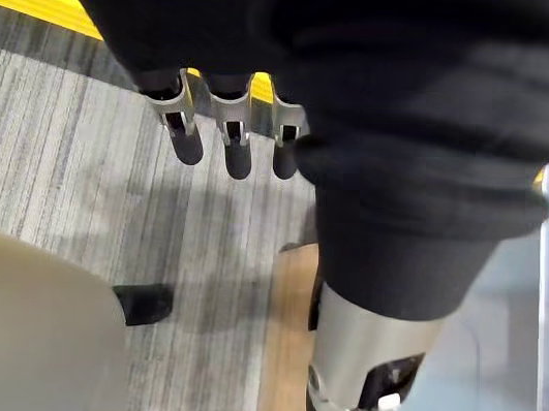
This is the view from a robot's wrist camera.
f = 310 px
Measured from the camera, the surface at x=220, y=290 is 0.564 metres away.
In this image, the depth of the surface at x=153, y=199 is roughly 0.559 metres.
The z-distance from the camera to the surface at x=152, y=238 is 0.548 metres.
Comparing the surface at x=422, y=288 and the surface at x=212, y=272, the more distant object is the surface at x=212, y=272.
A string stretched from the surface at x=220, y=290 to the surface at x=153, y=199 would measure 0.198 metres.
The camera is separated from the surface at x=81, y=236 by 0.518 metres.
